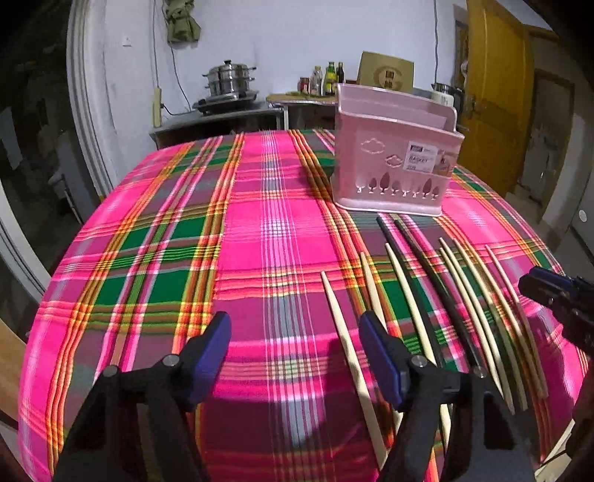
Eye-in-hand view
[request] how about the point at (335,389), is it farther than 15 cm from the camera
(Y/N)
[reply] N.
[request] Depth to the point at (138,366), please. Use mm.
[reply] 122 mm.
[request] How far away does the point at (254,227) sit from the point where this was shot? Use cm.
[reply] 22.9 cm.
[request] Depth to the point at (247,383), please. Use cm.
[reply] 12.2 cm.
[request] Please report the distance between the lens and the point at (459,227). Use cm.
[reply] 22.9 cm.
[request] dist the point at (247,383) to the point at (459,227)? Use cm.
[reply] 28.2 cm.
